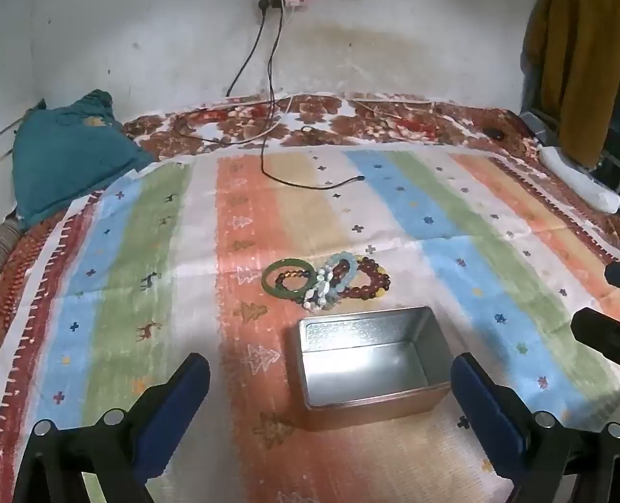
> depth of the spot at pixel (372, 346)
31.6 cm.
> What's the depth to the spot at pixel (277, 175)?
63.0 cm.
> Find the depth of the spot at pixel (450, 55).
92.5 cm.
> The spot at pixel (504, 112) is how far from the camera?
99.6 cm.
> Give the depth of the spot at pixel (385, 29) relative to the camera.
84.6 cm.
> Which has the lower depth value, the spot at pixel (234, 307) or the spot at pixel (151, 447)?
The spot at pixel (151, 447).
> Quick check: how far is the spot at pixel (277, 175) from the spot at pixel (372, 346)?
43.8 cm.
